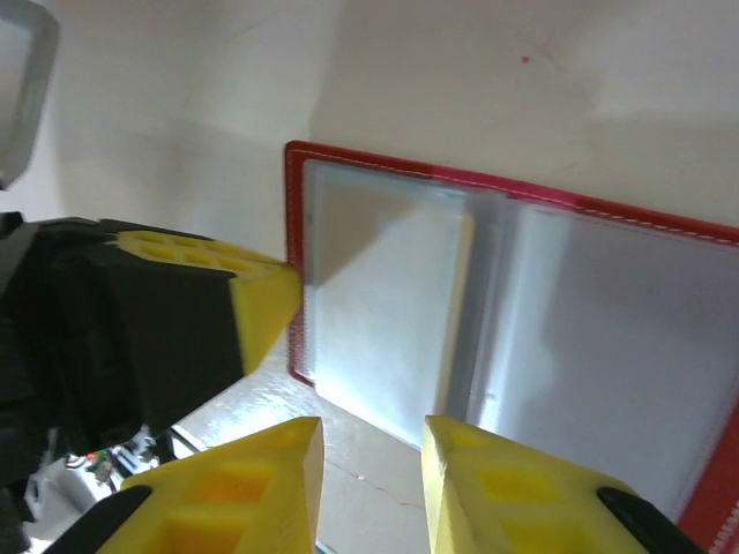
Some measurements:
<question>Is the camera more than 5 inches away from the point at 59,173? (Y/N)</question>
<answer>Y</answer>
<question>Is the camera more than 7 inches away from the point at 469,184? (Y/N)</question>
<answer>N</answer>
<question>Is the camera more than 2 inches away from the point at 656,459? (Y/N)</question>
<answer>Y</answer>
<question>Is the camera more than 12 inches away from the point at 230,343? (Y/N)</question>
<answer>N</answer>
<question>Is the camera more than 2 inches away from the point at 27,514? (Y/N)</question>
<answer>Y</answer>
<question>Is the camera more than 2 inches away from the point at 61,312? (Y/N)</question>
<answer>Y</answer>
